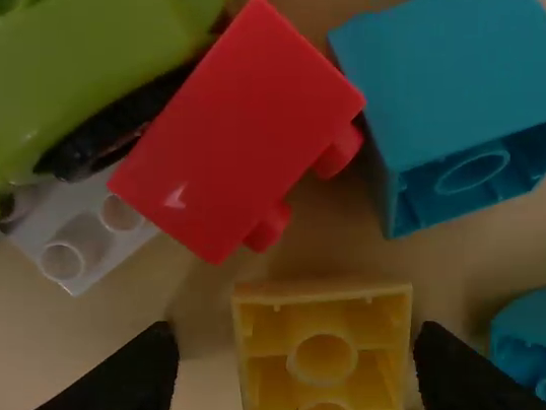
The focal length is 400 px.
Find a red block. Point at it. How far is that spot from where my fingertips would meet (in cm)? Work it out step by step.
Where the fingertips would meet: at (293, 344), depth ≈ 9.5 cm
Red block: at (244, 131), depth ≈ 5.2 cm
Forward = object depth − fingertip depth = 5.2 − 9.5 = -4.3 cm
Right of the fingertips ≈ -0.7 cm
Down from the fingertips ≈ -4.3 cm
Distance = √(forward² + right² + down²) = √((-4.3)² + (-0.7)² + (-4.3)²) = 6.1 cm
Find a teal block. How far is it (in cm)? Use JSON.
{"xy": [461, 75], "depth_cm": 5.8}
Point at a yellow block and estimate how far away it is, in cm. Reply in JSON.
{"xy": [324, 358], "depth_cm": 7.9}
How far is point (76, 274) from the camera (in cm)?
8.0
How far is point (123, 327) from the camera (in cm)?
9.6
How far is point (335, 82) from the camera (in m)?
0.050
